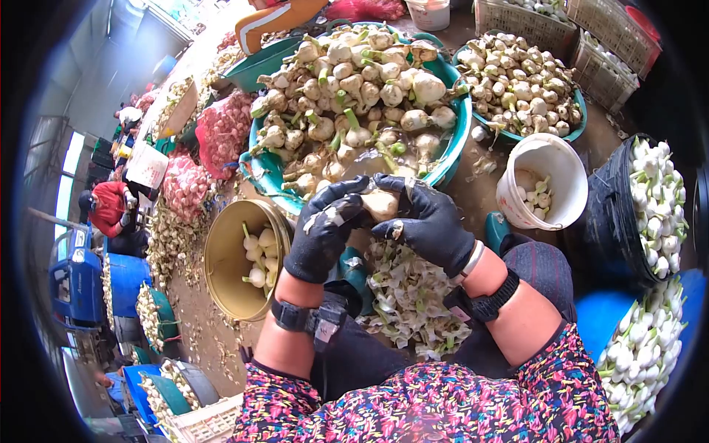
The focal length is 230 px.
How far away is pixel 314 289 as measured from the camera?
0.940 feet

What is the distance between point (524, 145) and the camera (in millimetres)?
476

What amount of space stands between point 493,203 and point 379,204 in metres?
0.590

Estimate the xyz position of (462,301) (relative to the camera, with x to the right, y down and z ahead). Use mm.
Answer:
(127, 107, 270)

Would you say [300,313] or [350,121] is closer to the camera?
[300,313]

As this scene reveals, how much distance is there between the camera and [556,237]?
59.9cm

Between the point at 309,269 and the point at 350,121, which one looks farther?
the point at 350,121

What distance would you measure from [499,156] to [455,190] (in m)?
0.236

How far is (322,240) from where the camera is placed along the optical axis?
0.262 m

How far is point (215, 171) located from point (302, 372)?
3.819 feet

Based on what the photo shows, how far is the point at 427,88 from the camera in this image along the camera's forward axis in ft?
1.248

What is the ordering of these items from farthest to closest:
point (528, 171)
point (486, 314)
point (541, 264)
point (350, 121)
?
point (528, 171) → point (350, 121) → point (541, 264) → point (486, 314)

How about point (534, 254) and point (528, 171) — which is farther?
point (528, 171)

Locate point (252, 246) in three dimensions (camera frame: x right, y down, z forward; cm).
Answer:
(-36.2, 8.2, 65.2)

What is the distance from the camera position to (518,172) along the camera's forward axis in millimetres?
670

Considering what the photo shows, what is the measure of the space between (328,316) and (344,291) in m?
0.310

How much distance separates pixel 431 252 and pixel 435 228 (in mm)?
26

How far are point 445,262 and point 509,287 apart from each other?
0.083 meters

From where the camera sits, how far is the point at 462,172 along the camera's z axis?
72.4cm

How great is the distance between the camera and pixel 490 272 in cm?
21.6

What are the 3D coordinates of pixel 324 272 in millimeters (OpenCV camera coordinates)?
(-55, 68, 286)

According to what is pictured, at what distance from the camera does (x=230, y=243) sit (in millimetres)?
589

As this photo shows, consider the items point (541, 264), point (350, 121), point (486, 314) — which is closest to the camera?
point (486, 314)
